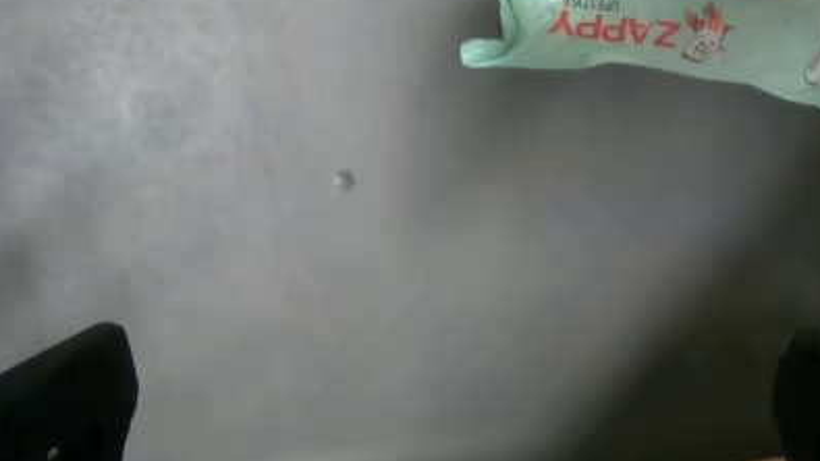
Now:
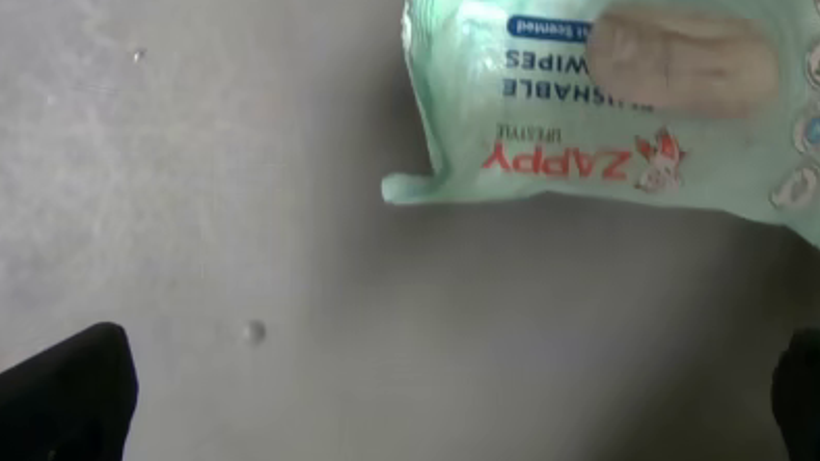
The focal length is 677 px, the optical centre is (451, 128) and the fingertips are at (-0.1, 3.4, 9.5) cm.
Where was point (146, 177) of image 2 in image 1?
[258, 39]
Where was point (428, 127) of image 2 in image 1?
out of view
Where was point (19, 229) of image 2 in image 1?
[155, 81]
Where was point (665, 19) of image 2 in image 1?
out of view
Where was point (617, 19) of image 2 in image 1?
out of view
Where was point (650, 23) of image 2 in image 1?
out of view
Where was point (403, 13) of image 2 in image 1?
out of view
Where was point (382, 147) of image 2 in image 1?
[462, 17]
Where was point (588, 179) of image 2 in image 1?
[641, 46]
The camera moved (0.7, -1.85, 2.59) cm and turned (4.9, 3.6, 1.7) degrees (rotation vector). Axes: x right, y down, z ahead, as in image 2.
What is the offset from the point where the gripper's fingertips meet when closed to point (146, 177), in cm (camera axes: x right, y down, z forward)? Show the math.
Match in image 1: (258, 39)
Lens distortion: small
Corrected for the turn = (258, 39) rotated by (-4.9, -3.6, -1.7) degrees = (211, 103)
Shift in y = 103 - 177 = -74 px
Pixels from centre = 103 - 128 = -25 px
Depth = (focal length · move down - pixels from centre · move ahead) / shift = (677 · (-1.85) - (-25) · 2.59) / (-74) = (-1252.45 - (-64.75)) / (-74) = -1187.7 / (-74) = 16.1 cm
Right of the camera = (x - centre x) · depth / focal length = (146 - 451) · 16.1 / 677 = -7.3 cm
Down from the camera = (y - centre y) · depth / focal length = (177 - 128) · 16.1 / 677 = 1.2 cm
From the fingertips = (right, down, depth) - fingertips = (-7.3, 1.2, 16.1) - (-0.1, 3.4, 9.5) = (-7.2, -2.2, 6.6) cm
If I closed now, would that point be between the fingertips? no
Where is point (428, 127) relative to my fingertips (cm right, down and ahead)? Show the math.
Match in image 1: out of view, so can't triangulate
Depth by eye ≈ 15.1 cm
Right of the camera = (x - centre x) · depth / focal length = (428 - 451) · 15.1 / 677 = -0.5 cm
Down from the camera = (y - centre y) · depth / focal length = (127 - 128) · 15.1 / 677 = 0.0 cm
From the fingertips = (right, down, depth) - fingertips = (-0.5, 0.0, 15.1) - (-0.1, 3.4, 9.5) = (-0.4, -3.4, 5.6) cm
If I closed now, would that point be between the fingertips? no
